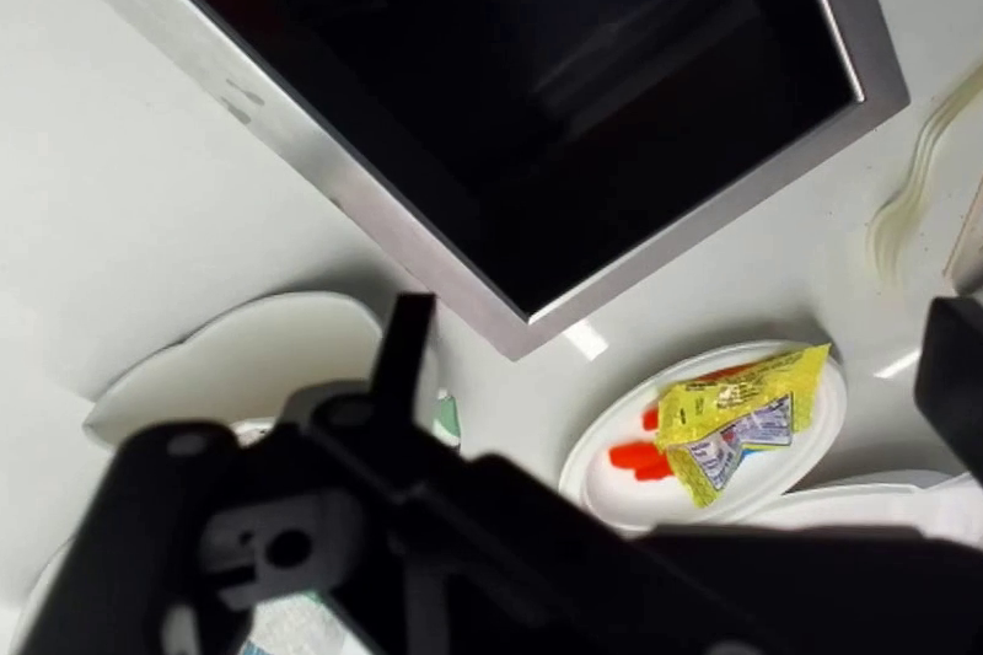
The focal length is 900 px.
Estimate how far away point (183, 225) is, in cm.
28.8
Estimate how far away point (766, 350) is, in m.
0.40
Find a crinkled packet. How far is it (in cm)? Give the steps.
Pixel: (737, 412)
Endpoints: (669, 460), (823, 344)
Size in the image = √((823 − 669)² + (460 − 344)²) = 193 px
True size ≈ 9.2 cm
Distance from the camera = focal length × true size ÷ size in the image = 900 × 9.2 ÷ 193 = 42.9 cm
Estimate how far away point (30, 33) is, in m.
0.24
